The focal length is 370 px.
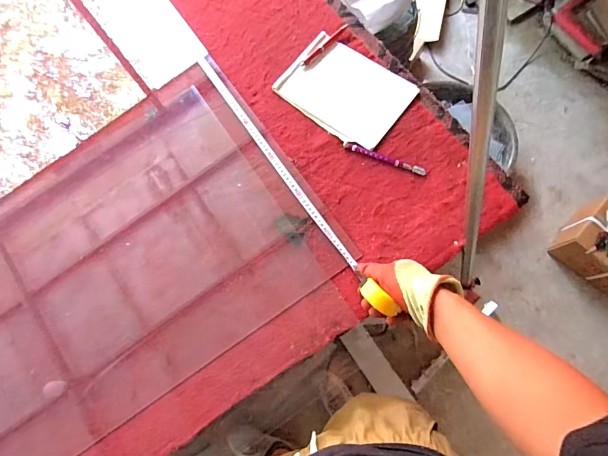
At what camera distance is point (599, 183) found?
1.640 metres

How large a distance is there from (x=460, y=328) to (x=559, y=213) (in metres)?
1.444

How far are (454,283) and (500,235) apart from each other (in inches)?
45.58

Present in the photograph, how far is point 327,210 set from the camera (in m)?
0.715

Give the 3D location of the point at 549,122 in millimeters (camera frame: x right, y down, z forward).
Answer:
(1153, -496, 1722)

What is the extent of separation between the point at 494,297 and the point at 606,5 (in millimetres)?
1473

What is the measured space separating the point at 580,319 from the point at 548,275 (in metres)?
0.197

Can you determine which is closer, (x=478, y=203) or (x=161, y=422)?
(x=478, y=203)

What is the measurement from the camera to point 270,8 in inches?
34.57

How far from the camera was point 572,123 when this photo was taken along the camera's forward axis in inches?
67.71

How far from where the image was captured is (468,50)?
6.113 ft

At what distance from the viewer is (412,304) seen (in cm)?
54.1

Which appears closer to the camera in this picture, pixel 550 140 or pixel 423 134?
pixel 423 134

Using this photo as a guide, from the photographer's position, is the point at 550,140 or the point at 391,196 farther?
the point at 550,140

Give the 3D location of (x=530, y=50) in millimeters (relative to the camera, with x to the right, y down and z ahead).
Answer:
(1119, -877, 1810)

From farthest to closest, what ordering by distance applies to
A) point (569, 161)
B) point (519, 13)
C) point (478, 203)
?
point (519, 13) → point (569, 161) → point (478, 203)

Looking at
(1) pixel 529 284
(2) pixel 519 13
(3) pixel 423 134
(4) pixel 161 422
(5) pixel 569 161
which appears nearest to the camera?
(4) pixel 161 422

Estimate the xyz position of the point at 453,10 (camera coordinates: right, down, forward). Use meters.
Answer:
(0.817, -1.193, 2.005)

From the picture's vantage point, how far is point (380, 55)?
81.9cm

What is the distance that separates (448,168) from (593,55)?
66.02 inches

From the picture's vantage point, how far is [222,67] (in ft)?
2.775

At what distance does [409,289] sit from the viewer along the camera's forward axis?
1.781ft

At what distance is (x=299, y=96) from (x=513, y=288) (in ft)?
3.996
